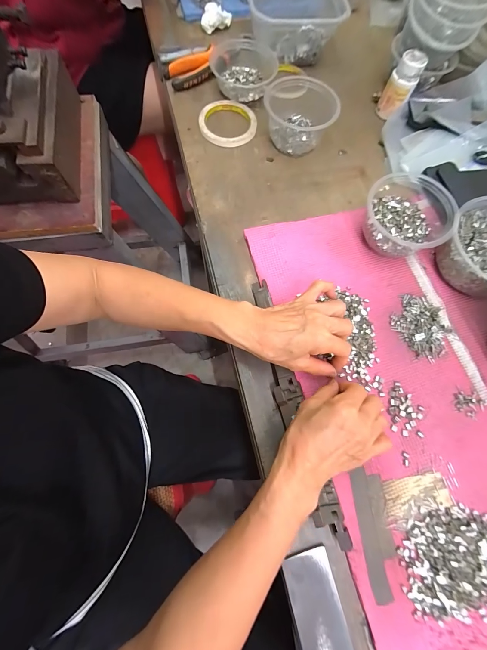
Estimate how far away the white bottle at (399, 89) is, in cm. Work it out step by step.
Opposite edges: (418, 50), (383, 120)
Actual size ≈ 13.5 cm
Size in pixels = √((418 - 383)² + (120 - 50)²) = 78 px
Focal length ≈ 270 px
Distance = focal length · actual size / size in pixels = 270 · 13.5 / 78 = 46.7 cm
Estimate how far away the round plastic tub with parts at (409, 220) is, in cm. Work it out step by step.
Opposite edges: (364, 212), (457, 212)
Actual size ≈ 12.9 cm
Size in pixels = 457 - 364 = 93 px
Distance = focal length · actual size / size in pixels = 270 · 12.9 / 93 = 37.5 cm
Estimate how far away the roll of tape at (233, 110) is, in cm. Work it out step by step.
Opposite edges: (198, 123), (257, 123)
Actual size ≈ 10.2 cm
Size in pixels = 257 - 198 = 59 px
Distance = focal length · actual size / size in pixels = 270 · 10.2 / 59 = 46.7 cm
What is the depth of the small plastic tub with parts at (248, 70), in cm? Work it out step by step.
Opposite edges: (209, 64), (279, 64)
Actual size ≈ 12.3 cm
Size in pixels = 279 - 209 = 70 px
Distance = focal length · actual size / size in pixels = 270 · 12.3 / 70 = 47.4 cm
